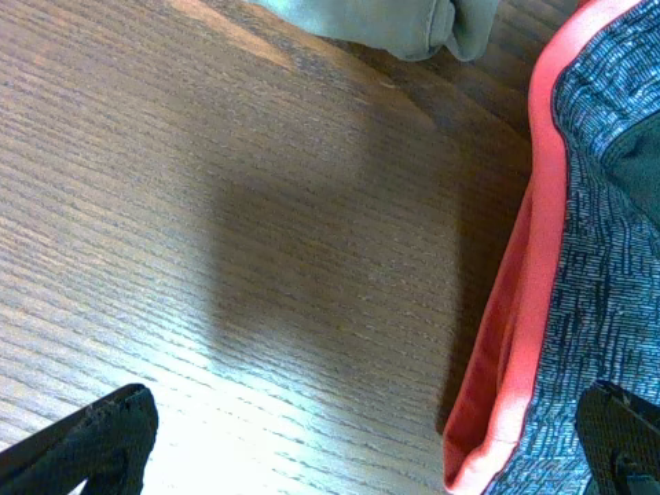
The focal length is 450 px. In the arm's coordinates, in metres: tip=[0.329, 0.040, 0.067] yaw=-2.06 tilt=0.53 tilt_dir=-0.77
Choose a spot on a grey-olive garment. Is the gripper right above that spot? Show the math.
Grey-olive garment: pixel (403, 26)
Where the gripper would land: (333, 346)
Error right in the picture ≈ 0.020 m
Error up in the picture ≈ 0.113 m
Picture right, in the arm's axes = (cos(yaw), sin(yaw)) = (cos(-2.06), sin(-2.06)) = (-0.470, -0.883)
Picture up, in the arm's axes = (-sin(yaw), cos(yaw)) = (0.883, -0.470)
Move = error right · picture right + error up · picture up = 0.020 · (-0.470, -0.883) + 0.113 · (0.883, -0.470) = (0.090, -0.071) m
New position = tip + move = (0.329, 0.040) + (0.090, -0.071) = (0.419, -0.031) m
Length of the move = √(0.090² + (-0.071)²) = 0.115 m
Lined up (within 0.02 m)? 0.115 ≥ 0.02, so no
